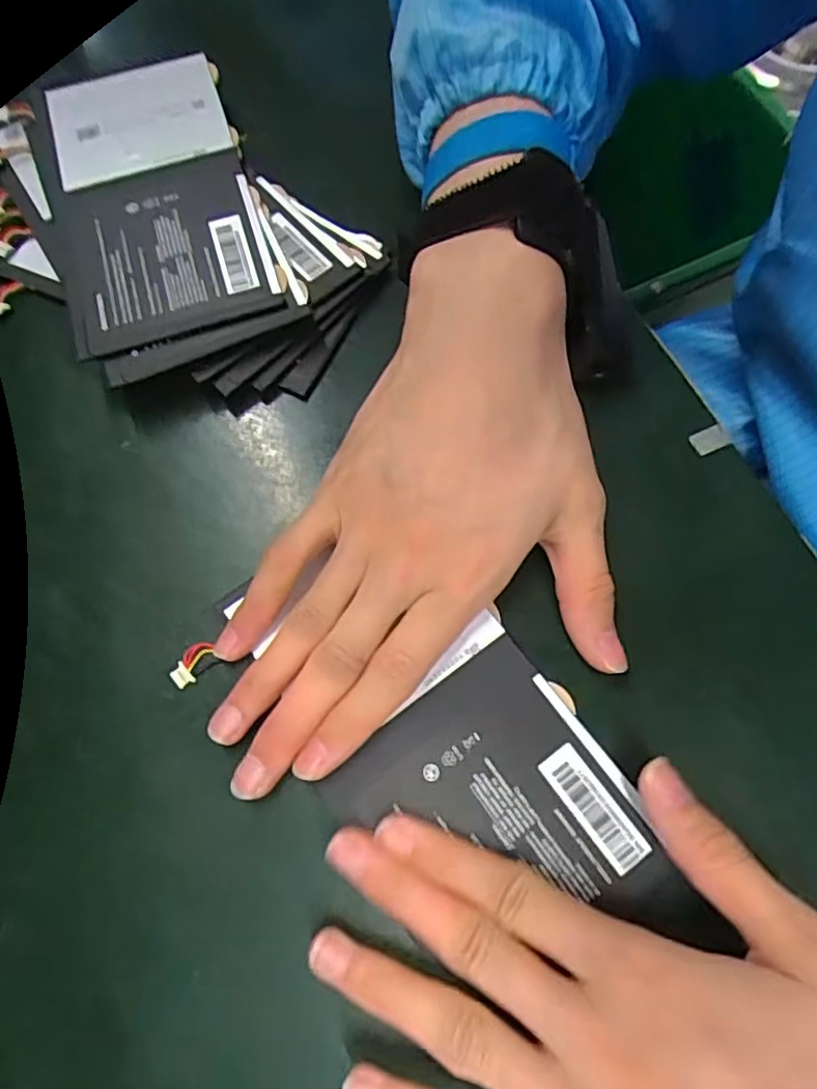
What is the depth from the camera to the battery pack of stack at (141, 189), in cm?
28.9
